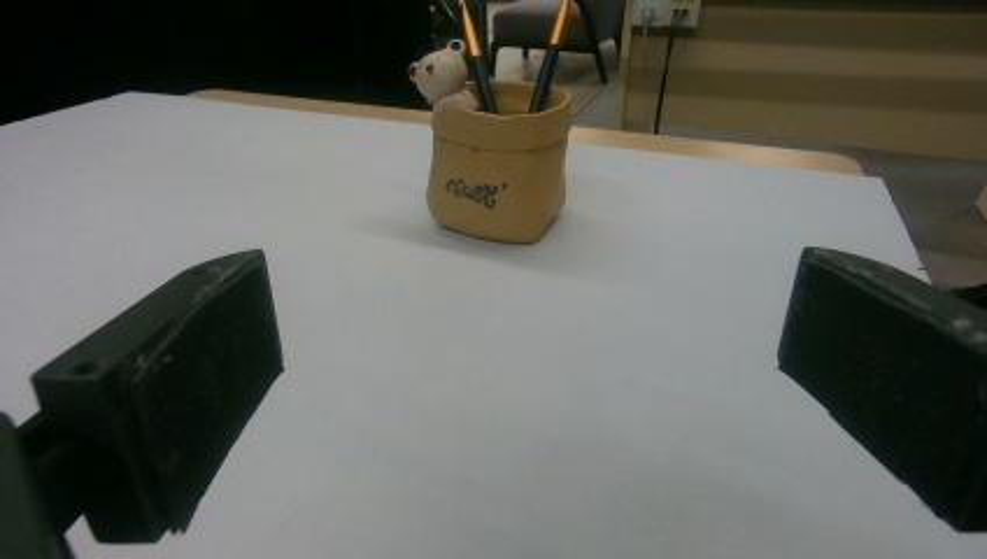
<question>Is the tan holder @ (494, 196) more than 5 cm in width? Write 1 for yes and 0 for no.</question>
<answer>1</answer>
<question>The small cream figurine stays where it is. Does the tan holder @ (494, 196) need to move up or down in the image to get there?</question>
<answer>Up</answer>
